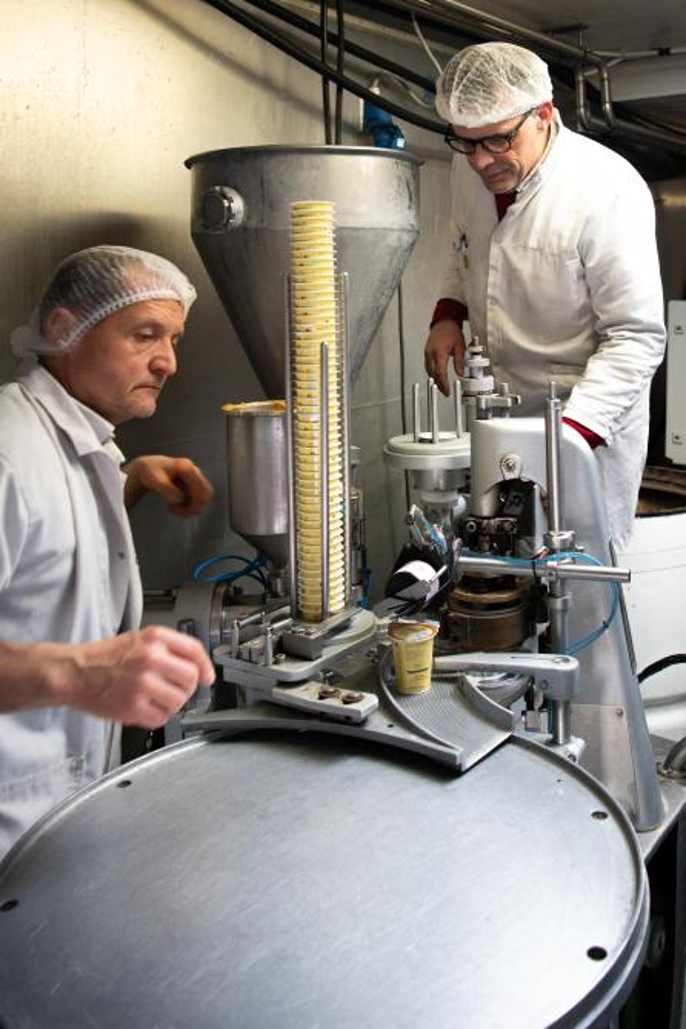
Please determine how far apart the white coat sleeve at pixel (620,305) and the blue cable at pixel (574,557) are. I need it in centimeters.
Somewhere around 69.1cm.
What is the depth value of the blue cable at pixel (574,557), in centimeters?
The blue cable at pixel (574,557) sits about 221.9cm away.
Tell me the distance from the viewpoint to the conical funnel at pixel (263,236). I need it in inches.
105.2in from the camera.
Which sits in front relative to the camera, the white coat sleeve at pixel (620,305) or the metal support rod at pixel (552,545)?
Should be the metal support rod.
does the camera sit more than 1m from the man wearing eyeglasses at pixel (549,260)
yes
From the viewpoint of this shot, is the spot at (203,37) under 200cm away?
no
